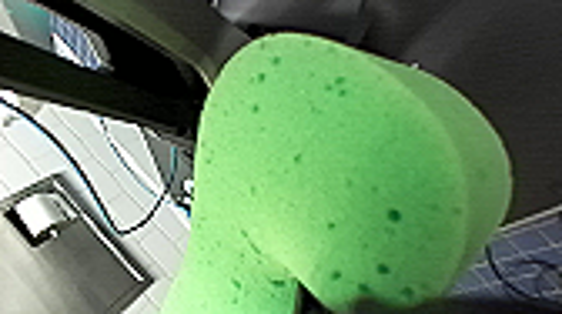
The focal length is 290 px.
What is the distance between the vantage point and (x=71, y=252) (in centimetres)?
82.6

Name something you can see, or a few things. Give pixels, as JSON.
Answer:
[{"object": "bright green sponge", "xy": [336, 168]}]

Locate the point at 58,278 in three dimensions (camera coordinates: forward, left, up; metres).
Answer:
(0.786, 0.581, -0.324)

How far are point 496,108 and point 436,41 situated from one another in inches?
2.70

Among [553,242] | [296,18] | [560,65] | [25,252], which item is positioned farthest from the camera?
[25,252]

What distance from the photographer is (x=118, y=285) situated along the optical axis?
847 millimetres

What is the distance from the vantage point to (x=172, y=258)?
954mm

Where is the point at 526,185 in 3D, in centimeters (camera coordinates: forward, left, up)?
(23.2, -20.3, -2.1)

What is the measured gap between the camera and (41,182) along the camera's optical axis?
0.863m

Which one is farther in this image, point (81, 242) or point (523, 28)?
point (81, 242)

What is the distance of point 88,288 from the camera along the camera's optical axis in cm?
80.8

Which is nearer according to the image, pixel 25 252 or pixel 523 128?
pixel 523 128

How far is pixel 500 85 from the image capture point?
0.214 meters

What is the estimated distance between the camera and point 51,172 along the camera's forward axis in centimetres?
89.9

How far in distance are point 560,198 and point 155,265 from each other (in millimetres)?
965

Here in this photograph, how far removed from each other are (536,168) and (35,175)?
1.127 metres

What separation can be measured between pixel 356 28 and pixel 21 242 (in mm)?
980

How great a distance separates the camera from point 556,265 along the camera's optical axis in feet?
1.784
